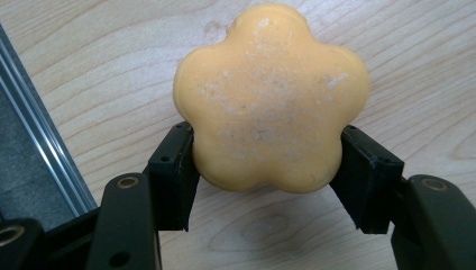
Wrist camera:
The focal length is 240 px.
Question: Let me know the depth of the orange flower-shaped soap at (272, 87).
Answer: Around 2.8 inches

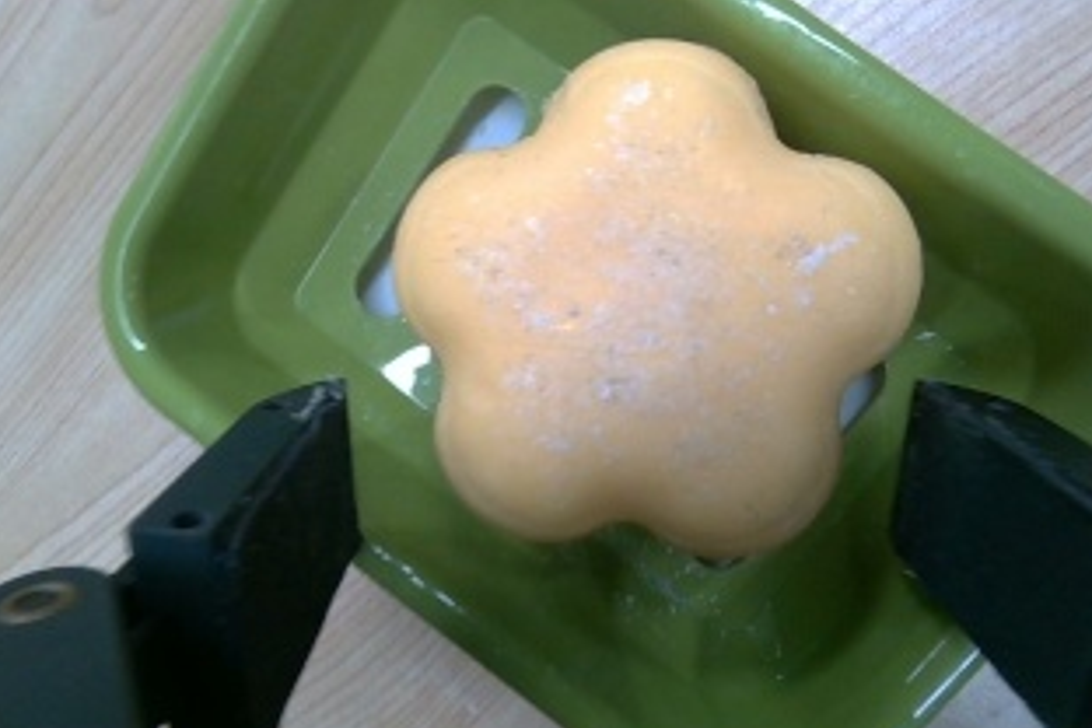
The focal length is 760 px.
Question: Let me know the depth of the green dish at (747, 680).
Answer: Around 4.8 inches

